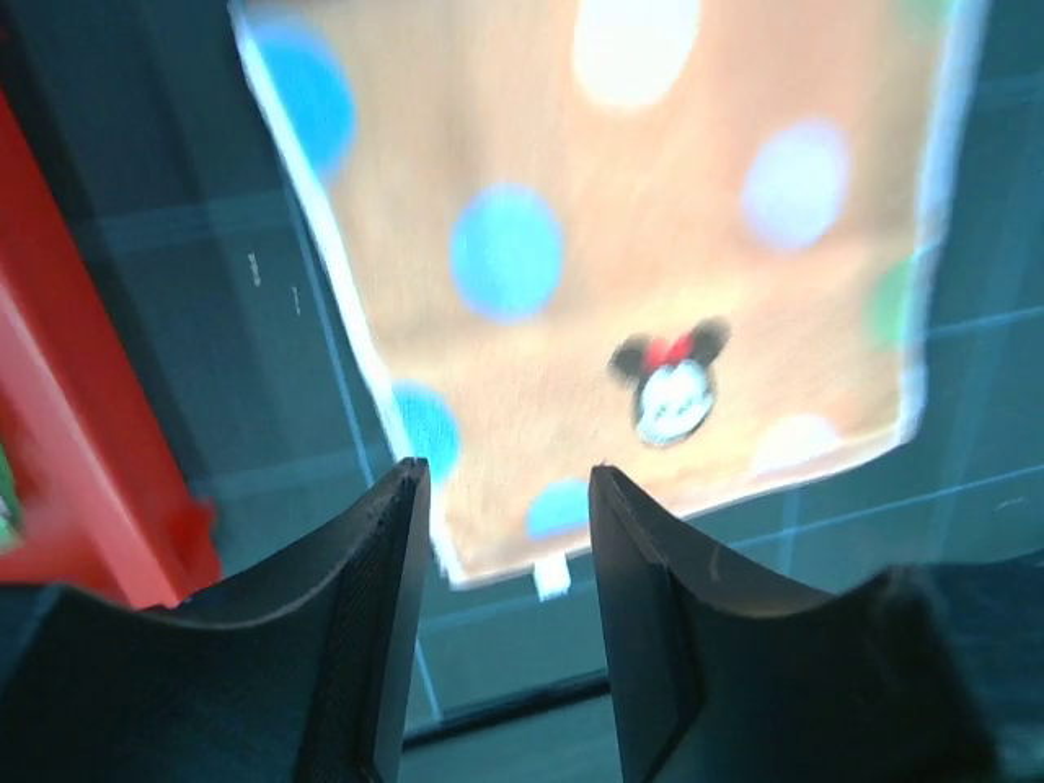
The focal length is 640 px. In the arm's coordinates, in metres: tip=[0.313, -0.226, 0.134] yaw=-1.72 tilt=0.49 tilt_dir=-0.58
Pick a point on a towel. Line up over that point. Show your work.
Towel: at (628, 235)
Spot straight below the gripper: (446, 317)
Error right in the image ≈ 0.071 m
Error up in the image ≈ 0.031 m
Image right, in the arm's axes = (cos(yaw), sin(yaw)) = (cos(-1.72), sin(-1.72)) = (-0.149, -0.989)
Image up, in the arm's axes = (-sin(yaw), cos(yaw)) = (0.989, -0.149)
Move = error right · image right + error up · image up = 0.071 · (-0.149, -0.989) + 0.031 · (0.989, -0.149) = (0.020, -0.075) m
New position = tip + move = (0.313, -0.226) + (0.020, -0.075) = (0.333, -0.301) m
Length of the move = √(0.020² + (-0.075)²) = 0.078 m
Lined up to begin with (within 0.02 m)? 0.078 ≥ 0.02, so no
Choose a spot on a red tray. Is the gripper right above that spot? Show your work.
Red tray: at (115, 526)
Spot straight below the gripper: (446, 317)
Error right in the image ≈ -0.106 m
Error up in the image ≈ -0.031 m
Image right, in the arm's axes = (cos(yaw), sin(yaw)) = (cos(-1.72), sin(-1.72)) = (-0.149, -0.989)
Image up, in the arm's axes = (-sin(yaw), cos(yaw)) = (0.989, -0.149)
Move = error right · image right + error up · image up = -0.106 · (-0.149, -0.989) + (-0.031) · (0.989, -0.149) = (-0.015, 0.109) m
New position = tip + move = (0.313, -0.226) + (-0.015, 0.109) = (0.298, -0.117) m
Length of the move = √((-0.015)² + 0.109²) = 0.110 m
Lined up (within 0.02 m)? 0.110 ≥ 0.02, so no
